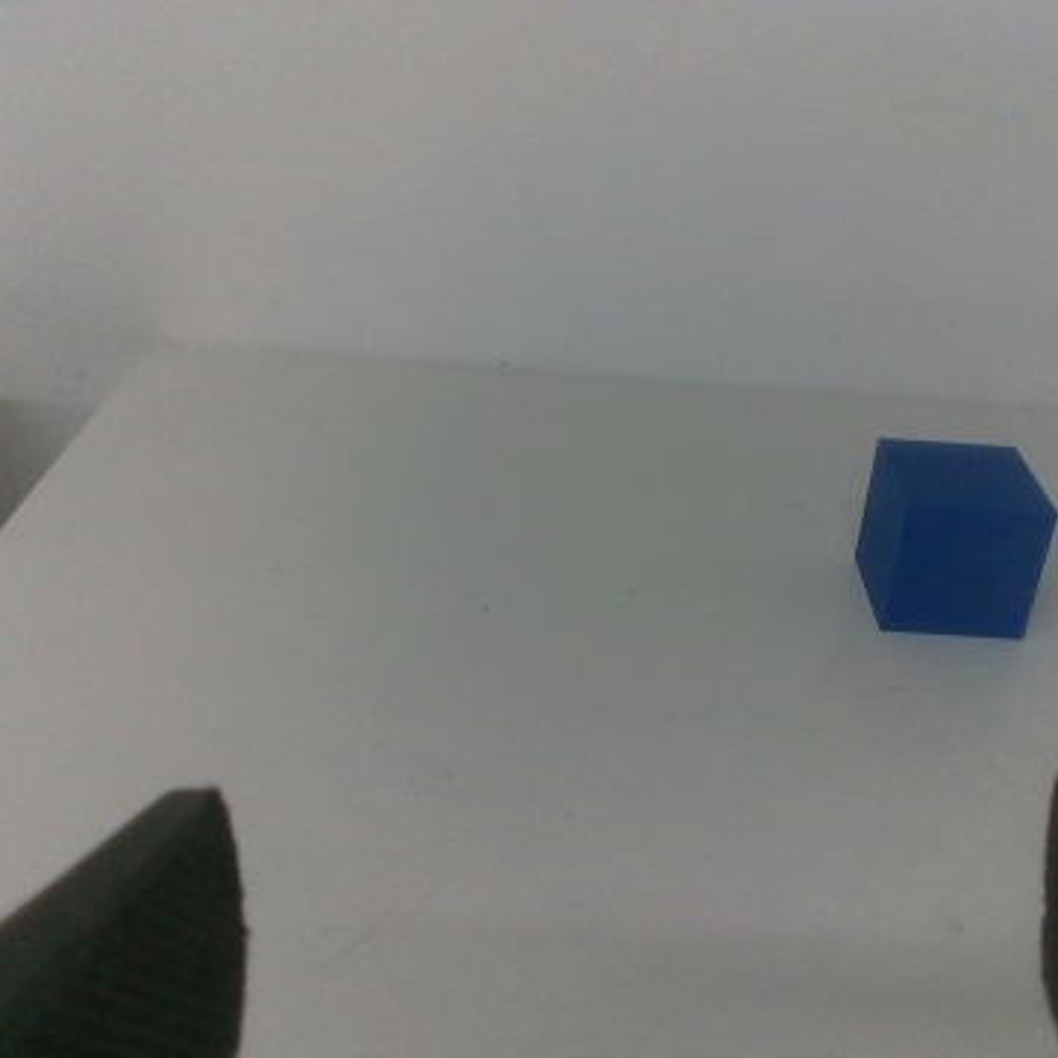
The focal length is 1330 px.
To fit around the blue cube, the fingers should spread 6 cm.
The blue cube sits 44 cm from the camera.
